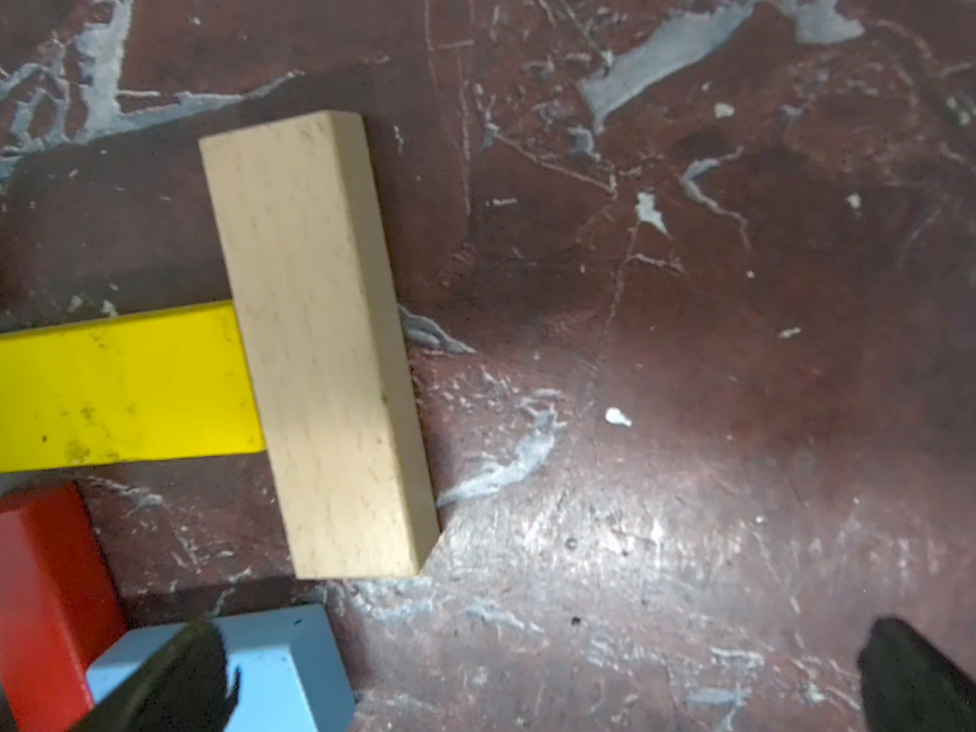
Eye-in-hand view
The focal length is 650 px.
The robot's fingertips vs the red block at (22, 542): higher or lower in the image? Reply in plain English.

In the image, the robot's fingertips appear lower than the red block at (22, 542).

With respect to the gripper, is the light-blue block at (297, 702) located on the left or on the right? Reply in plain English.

With the gripper as reference, the light-blue block at (297, 702) sits to the left.

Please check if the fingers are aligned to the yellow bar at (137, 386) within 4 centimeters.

No

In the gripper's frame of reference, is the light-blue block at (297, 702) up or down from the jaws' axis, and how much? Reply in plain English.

In the wrist camera image, the vertical offset of the light-blue block at (297, 702) from the gripper's pointing line is 5.8 centimeters down.

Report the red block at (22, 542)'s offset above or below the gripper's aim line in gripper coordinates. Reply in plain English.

The TCP, moving up or down in the gripper's own frame to center on the red block at (22, 542), needs to go 3.5 centimeters down.

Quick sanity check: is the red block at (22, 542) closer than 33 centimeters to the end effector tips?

Yes

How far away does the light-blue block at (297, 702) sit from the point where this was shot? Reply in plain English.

The depth of the light-blue block at (297, 702) is 14.7 centimeters.

